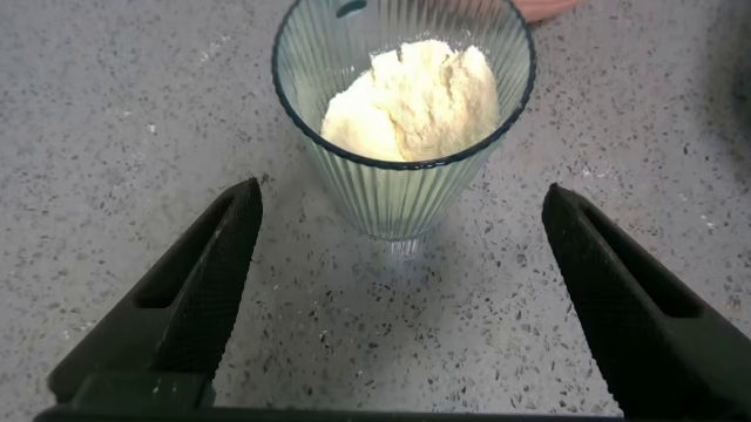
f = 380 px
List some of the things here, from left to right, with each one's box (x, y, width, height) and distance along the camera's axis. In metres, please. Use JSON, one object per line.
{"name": "ribbed glass cup", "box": [272, 0, 263, 240], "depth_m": 0.146}
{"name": "pale yellow powder", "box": [322, 40, 177, 122], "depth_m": 0.160}

